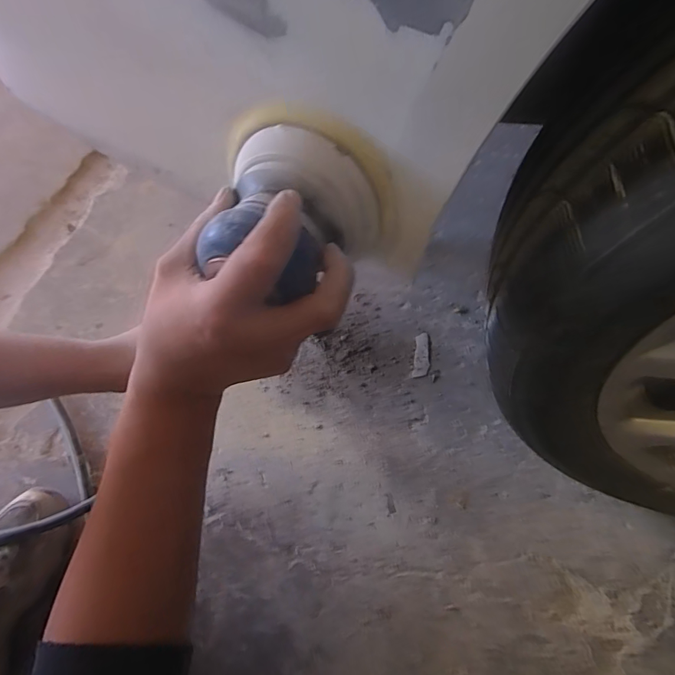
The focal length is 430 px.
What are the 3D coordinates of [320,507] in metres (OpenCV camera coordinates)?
(-0.023, 0.229, 0.576)

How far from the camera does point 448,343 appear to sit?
0.704 meters

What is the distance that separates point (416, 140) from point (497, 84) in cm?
4.7

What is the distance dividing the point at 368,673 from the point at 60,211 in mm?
1052

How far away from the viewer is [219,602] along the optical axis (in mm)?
525

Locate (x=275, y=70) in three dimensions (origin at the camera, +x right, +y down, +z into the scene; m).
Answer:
(-0.034, -0.144, 0.231)

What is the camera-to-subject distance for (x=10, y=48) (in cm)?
35.2

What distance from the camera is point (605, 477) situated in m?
0.487

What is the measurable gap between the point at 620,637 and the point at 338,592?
1.062 ft

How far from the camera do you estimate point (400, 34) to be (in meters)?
0.189

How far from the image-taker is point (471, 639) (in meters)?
0.490

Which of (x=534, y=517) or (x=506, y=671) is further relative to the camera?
(x=534, y=517)

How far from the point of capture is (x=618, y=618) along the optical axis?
0.496 metres

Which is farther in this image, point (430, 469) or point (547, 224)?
point (430, 469)

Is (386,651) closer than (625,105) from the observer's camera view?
No

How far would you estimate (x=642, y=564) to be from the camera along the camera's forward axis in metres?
0.519

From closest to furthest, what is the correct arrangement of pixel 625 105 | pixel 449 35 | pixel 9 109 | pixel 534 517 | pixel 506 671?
pixel 449 35 < pixel 625 105 < pixel 506 671 < pixel 534 517 < pixel 9 109

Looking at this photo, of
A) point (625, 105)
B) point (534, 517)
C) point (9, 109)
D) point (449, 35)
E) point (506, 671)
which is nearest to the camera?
point (449, 35)

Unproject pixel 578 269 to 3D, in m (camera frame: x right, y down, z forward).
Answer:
(0.150, -0.042, 0.266)

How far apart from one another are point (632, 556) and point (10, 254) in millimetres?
1200

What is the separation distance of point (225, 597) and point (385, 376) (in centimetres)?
36.8

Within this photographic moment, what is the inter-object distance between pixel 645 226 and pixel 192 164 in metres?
0.311

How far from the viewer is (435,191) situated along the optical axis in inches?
9.73
